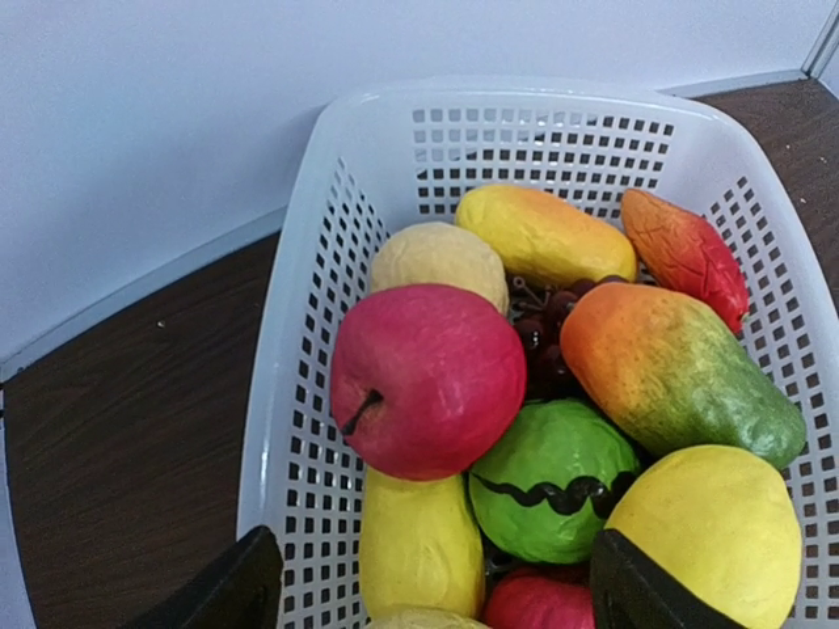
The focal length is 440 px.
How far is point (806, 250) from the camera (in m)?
0.17
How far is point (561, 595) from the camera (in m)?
0.15
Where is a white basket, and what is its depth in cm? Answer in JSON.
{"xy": [395, 153], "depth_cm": 25.5}
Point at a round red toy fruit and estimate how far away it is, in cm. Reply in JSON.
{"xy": [531, 599], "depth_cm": 15.4}
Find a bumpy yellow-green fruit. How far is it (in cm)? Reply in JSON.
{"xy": [429, 252], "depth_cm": 21.0}
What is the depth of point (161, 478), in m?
0.24
